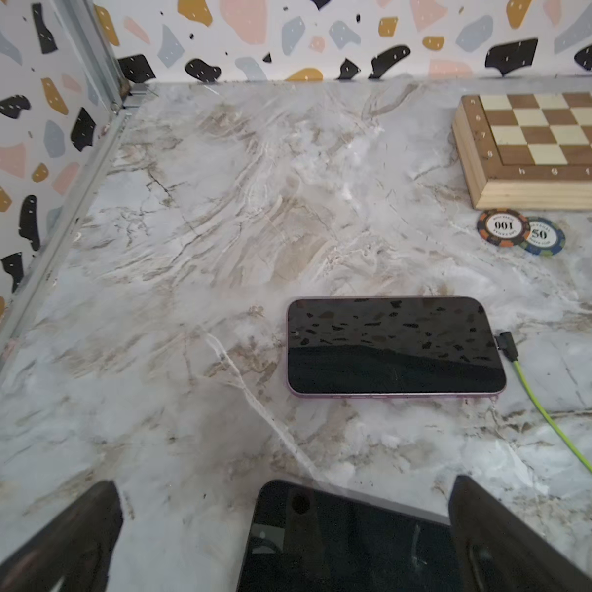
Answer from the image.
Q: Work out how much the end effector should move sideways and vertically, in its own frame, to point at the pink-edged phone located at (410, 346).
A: 8.8 cm to the right, 3.9 cm down
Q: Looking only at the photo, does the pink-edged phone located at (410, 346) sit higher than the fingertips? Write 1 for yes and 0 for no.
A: 1
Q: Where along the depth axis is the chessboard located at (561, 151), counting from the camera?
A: 28.8 cm
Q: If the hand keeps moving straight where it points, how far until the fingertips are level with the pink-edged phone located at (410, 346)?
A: 13.3 cm
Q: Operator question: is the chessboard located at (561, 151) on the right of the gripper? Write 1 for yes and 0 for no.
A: 1
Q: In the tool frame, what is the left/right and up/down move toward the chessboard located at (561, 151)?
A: 24.1 cm to the right, 7.2 cm up
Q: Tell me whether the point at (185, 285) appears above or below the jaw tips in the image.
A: above
